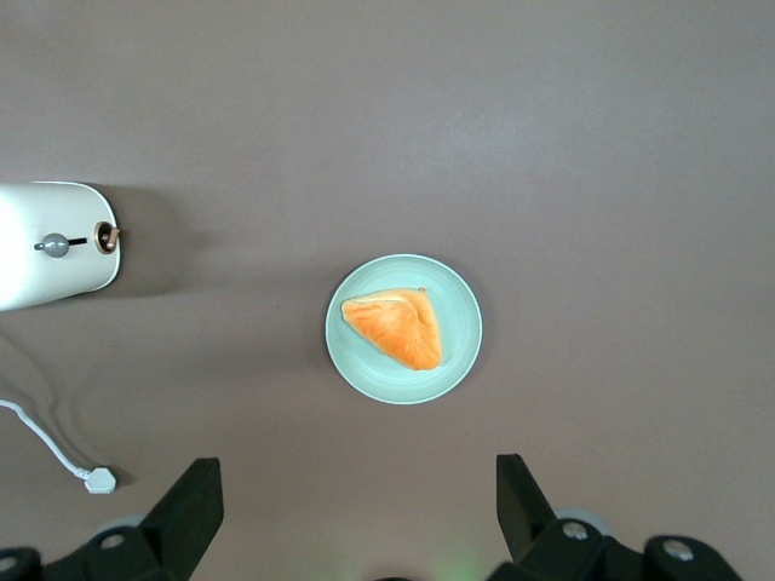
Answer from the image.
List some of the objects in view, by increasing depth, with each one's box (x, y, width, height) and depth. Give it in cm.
1. white toaster: [0, 182, 120, 129], 45.8 cm
2. light green plate: [326, 254, 156, 150], 61.5 cm
3. white power plug: [85, 467, 31, 27], 64.1 cm

